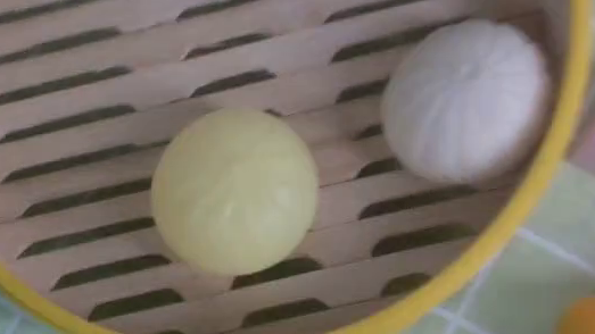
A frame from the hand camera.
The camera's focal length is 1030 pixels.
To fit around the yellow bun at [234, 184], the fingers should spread 55 millimeters.
